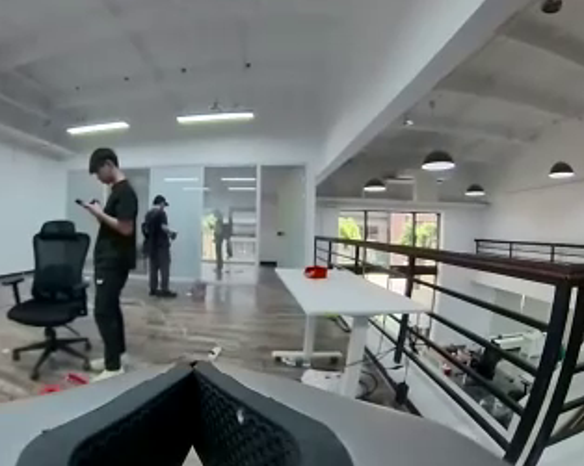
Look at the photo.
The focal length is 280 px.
what depth is point x=326, y=158 at
(in meters)
Point x=326, y=158 is at a depth of 4.8 m.
What depth does the camera see point x=181, y=164 at? (in meters)
Looking through the camera, point x=181, y=164 is about 5.1 m away.
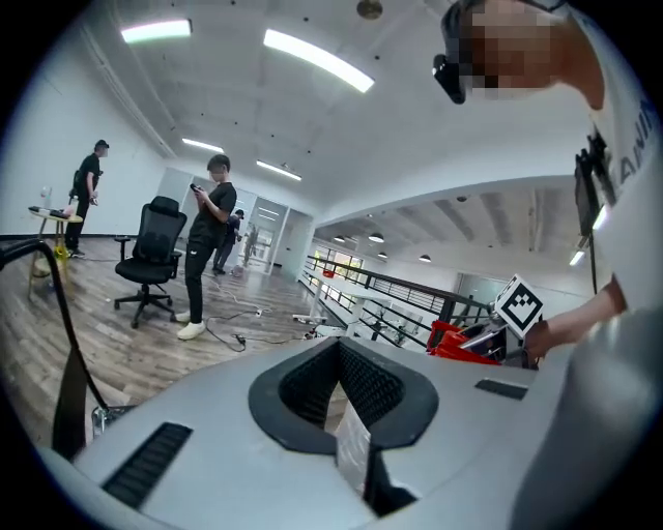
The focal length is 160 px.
what depth is point x=260, y=244 at
(in meters)
Point x=260, y=244 is at a depth of 4.8 m.
What depth does the camera see point x=284, y=122 at? (in meters)
Looking through the camera, point x=284, y=122 is about 2.8 m away.
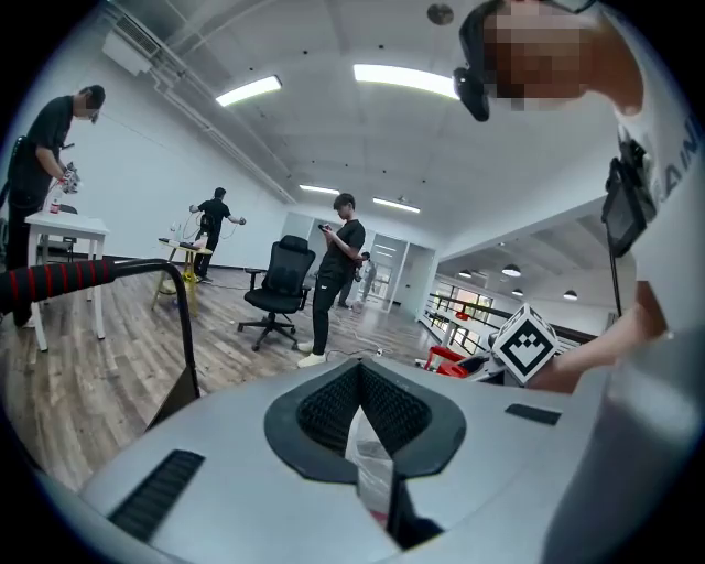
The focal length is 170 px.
what depth is point x=407, y=229 at
(in meters)
Point x=407, y=229 is at a depth of 4.9 m.
What depth does the camera see point x=259, y=329 at? (in meters)
Looking through the camera, point x=259, y=329 is about 1.7 m away.
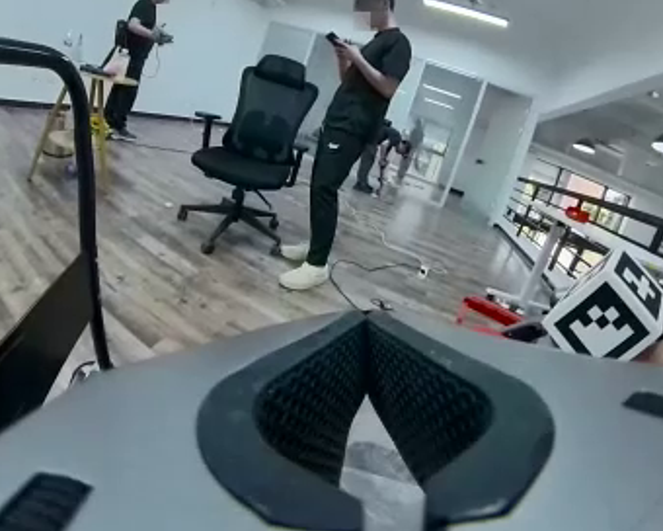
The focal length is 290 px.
what depth is point x=418, y=235 at
(in meters)
Point x=418, y=235 is at a depth of 2.9 m.
What depth does the camera see point x=492, y=106 at? (in meters)
Looking through the camera, point x=492, y=106 is about 4.2 m away.
